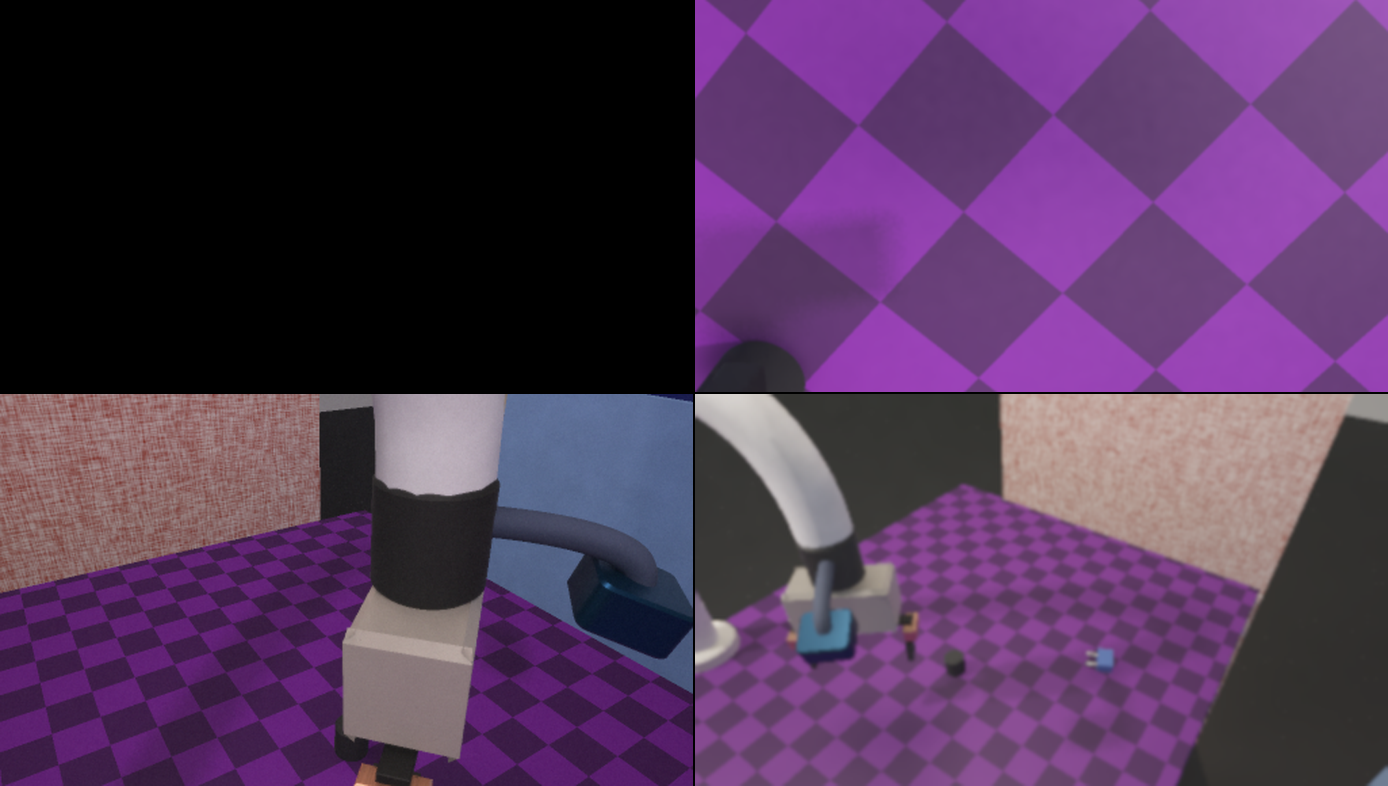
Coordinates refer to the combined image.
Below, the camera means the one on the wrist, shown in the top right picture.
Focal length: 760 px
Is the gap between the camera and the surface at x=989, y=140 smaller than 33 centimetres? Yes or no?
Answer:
yes
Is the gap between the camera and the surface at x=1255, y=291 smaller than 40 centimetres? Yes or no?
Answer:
yes
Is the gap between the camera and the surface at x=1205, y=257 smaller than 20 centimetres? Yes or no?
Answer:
no
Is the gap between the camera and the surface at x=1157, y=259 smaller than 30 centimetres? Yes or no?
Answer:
yes
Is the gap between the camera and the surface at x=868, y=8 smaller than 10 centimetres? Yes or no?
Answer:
no
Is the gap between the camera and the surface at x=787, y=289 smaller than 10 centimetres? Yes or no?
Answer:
no
